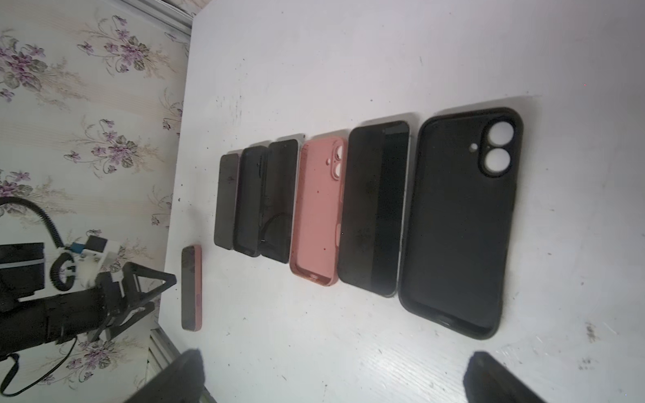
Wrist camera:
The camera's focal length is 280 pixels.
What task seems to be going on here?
It looks like phones and phone cases are being sorted or lined up, perhaps to match them together.

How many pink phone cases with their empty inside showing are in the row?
There is one.

Give the depth of the point at column 644, row 16 relative to the camera.
149 mm.

I'd like the distance from the camera to the point at column 431, row 371.
212 mm.

How far away does the point at column 417, row 13 sit from the point where this was shot?
253 mm.

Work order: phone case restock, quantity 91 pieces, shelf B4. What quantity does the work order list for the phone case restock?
91 pieces

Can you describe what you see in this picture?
A row of phones and phone cases lies on a white surface, with another pink-edged item set apart near a black robotic gripper and a floral-patterned background on the left.

Which one's further back, the empty black case at pixel column 460, row 223 or the point at column 599, row 199?
The empty black case at pixel column 460, row 223.

